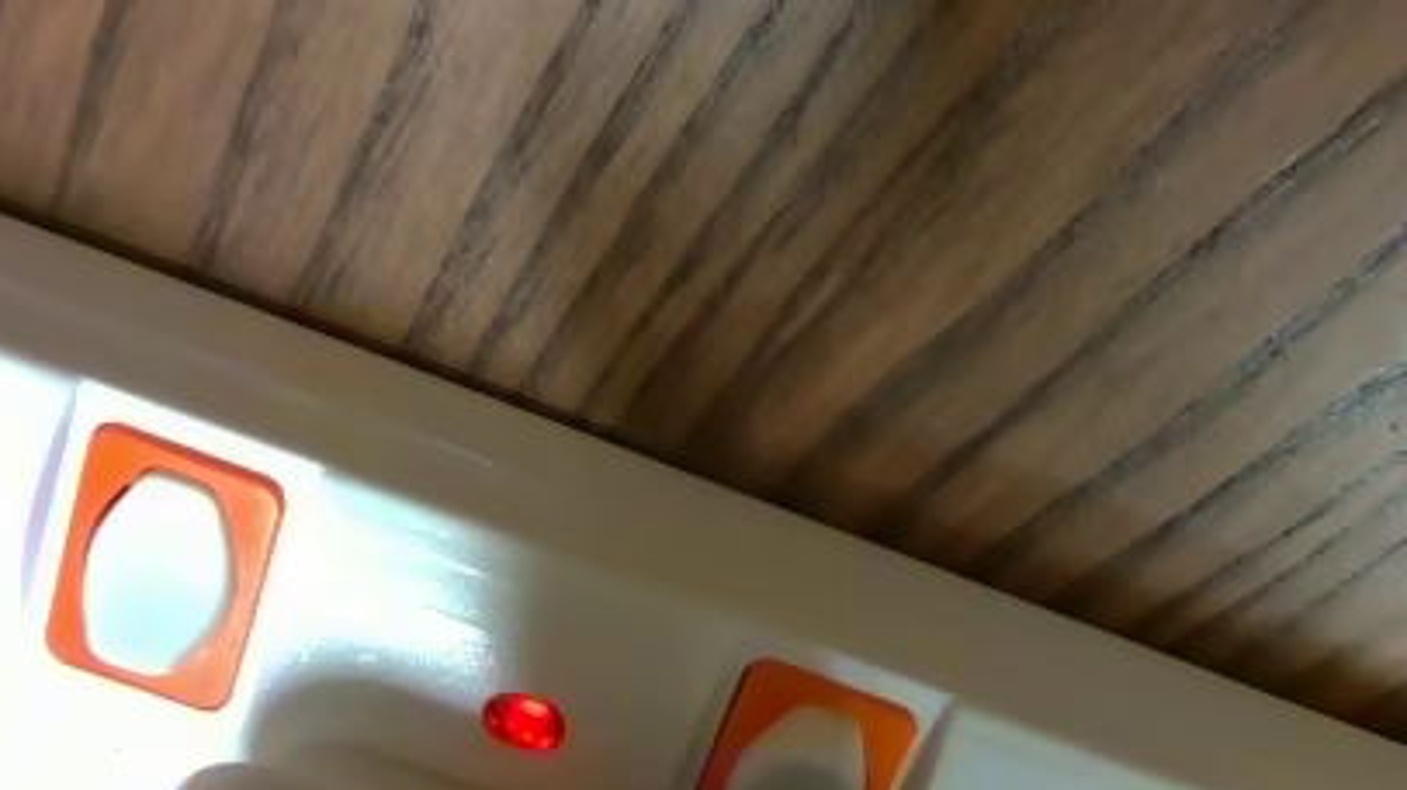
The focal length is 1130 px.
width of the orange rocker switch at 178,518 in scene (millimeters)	15
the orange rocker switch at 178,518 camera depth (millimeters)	86
